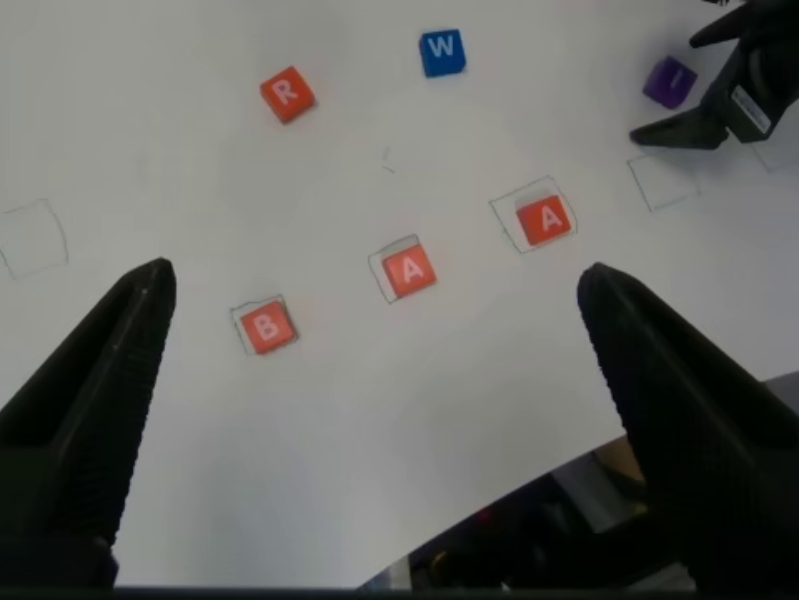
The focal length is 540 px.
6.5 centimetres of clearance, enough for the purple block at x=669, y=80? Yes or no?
yes
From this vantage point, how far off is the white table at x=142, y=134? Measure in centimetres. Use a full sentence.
In this image, the depth of the white table at x=142, y=134 is roughly 40.3 centimetres.
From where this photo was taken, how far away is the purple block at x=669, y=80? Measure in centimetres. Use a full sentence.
The purple block at x=669, y=80 lies at roughly 43.0 centimetres from the camera.
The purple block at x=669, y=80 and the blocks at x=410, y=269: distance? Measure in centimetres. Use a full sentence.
Measured in 3D, the distance from the purple block at x=669, y=80 to the blocks at x=410, y=269 is 26.7 centimetres.
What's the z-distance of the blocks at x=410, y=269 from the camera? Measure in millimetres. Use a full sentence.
The range from the camera to the blocks at x=410, y=269 is 398 millimetres.
